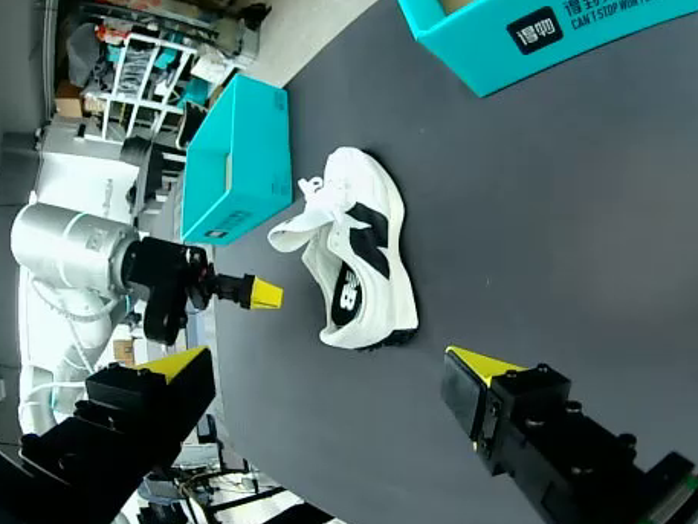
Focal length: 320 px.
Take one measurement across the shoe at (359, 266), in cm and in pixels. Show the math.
True size ≈ 25.5 cm
Edges: (313, 178), (399, 340)
Size in pixels = √((399 - 313)² + (340 - 178)²) = 183 px
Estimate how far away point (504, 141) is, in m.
0.321
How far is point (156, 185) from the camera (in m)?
3.171
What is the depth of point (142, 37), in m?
2.379
